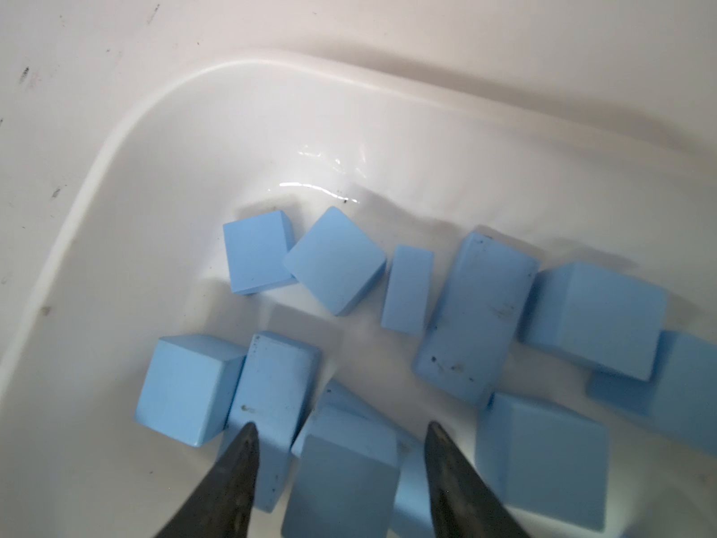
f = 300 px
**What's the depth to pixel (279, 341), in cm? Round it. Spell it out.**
Thirteen centimetres.

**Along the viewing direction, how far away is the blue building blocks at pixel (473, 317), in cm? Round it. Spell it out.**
Twelve centimetres.

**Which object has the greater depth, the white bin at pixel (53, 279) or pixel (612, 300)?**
Pixel (612, 300).

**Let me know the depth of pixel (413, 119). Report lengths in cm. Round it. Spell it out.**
Nine centimetres.

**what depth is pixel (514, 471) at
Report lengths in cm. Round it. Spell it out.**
Ten centimetres.

